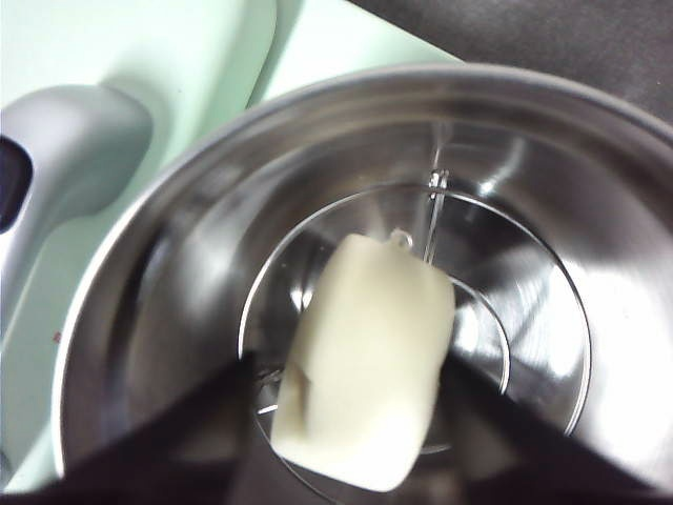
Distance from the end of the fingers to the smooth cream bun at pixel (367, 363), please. 1.6 centimetres
